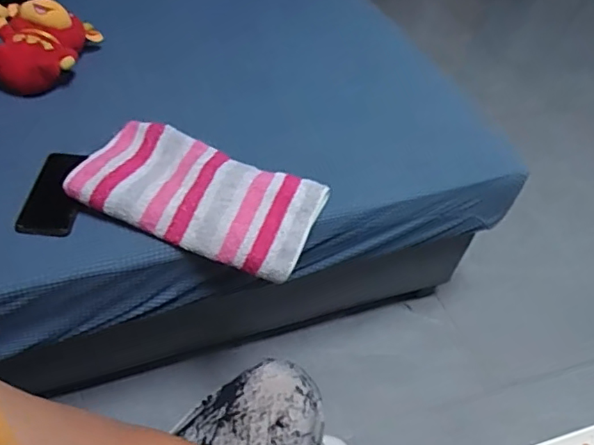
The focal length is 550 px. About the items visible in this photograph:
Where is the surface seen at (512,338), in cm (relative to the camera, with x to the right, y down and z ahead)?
(48.3, 26.6, 129.6)

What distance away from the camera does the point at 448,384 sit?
117.3 cm

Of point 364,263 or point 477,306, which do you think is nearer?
point 364,263

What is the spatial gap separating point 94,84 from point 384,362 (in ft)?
2.627

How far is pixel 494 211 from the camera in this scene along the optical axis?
1.040 metres

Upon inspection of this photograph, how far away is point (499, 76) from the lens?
7.045ft

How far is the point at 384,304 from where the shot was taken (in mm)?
1253

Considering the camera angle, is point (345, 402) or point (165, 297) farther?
point (345, 402)

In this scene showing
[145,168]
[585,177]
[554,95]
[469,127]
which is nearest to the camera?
[145,168]

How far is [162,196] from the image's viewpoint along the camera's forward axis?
75.6 centimetres

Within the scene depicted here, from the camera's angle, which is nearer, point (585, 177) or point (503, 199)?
point (503, 199)

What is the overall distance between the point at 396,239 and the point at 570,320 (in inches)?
25.18

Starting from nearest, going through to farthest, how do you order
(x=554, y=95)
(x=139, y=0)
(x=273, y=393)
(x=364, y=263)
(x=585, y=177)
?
(x=273, y=393), (x=364, y=263), (x=139, y=0), (x=585, y=177), (x=554, y=95)

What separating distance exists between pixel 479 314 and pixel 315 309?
0.443 metres

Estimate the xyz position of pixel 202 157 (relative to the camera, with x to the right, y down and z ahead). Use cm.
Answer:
(-14.2, -9.6, 81.3)

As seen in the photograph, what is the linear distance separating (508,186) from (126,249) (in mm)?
663

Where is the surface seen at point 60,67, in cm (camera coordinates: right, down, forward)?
(-40.8, -26.8, 92.4)

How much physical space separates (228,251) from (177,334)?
0.257 m

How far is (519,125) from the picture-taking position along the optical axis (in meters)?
1.801

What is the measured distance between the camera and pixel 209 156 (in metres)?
0.819

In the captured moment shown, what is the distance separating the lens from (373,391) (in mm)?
1114

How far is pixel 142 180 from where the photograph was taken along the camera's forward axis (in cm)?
77.5

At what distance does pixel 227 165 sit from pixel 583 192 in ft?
3.905
